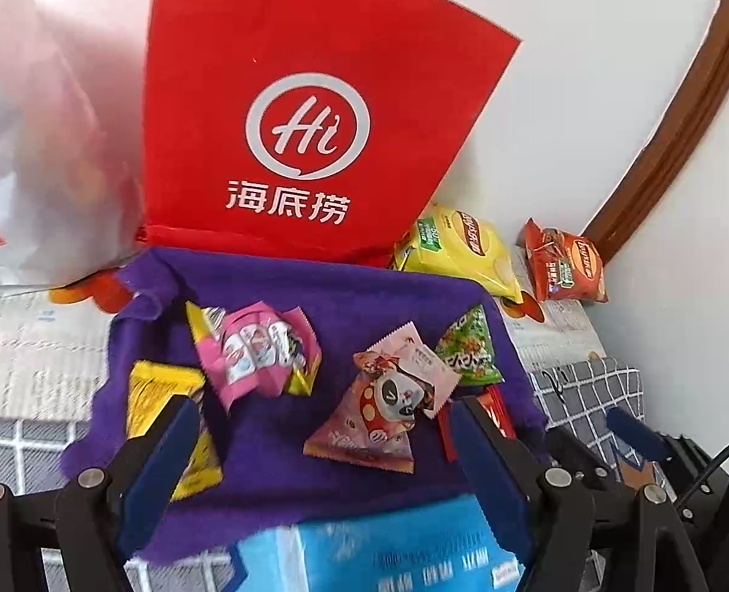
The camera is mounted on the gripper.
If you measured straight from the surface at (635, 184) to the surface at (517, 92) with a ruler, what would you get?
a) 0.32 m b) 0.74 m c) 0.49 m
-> a
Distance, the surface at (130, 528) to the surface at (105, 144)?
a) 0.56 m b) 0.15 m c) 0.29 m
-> c
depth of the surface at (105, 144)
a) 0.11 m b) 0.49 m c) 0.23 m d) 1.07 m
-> c
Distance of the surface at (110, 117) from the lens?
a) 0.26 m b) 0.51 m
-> a
